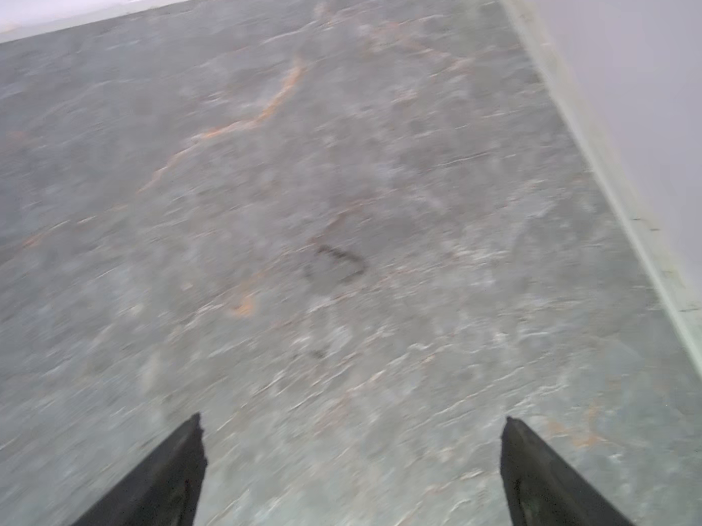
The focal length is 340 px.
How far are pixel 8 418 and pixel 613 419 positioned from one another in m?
0.420

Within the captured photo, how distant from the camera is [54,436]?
0.787 ft

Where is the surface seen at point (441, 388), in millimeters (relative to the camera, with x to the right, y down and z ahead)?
(64, 83, 246)

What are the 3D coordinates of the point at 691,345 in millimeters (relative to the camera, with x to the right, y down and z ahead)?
(251, 57, 254)

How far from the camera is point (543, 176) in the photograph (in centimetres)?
28.7

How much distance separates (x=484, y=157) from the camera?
291mm

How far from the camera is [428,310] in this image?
259 mm

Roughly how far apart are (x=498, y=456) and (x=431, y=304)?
0.103 m

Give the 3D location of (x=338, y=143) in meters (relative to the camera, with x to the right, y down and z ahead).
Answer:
(-0.011, -0.099, 0.295)

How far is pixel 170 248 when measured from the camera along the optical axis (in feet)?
0.893

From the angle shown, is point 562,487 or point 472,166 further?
point 472,166

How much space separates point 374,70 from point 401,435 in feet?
0.956

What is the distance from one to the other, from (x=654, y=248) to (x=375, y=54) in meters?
0.285

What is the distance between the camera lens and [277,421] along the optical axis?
242mm

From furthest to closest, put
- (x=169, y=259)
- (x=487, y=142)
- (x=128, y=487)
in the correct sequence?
1. (x=487, y=142)
2. (x=169, y=259)
3. (x=128, y=487)

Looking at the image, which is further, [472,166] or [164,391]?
[472,166]

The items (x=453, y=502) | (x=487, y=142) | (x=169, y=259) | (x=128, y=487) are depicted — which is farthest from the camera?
(x=487, y=142)

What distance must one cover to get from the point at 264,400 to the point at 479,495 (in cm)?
15.4

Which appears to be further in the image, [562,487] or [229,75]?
[229,75]

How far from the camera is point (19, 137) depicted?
0.974ft

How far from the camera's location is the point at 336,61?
0.317 meters

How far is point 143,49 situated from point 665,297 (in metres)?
0.497

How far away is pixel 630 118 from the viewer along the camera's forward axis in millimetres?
270
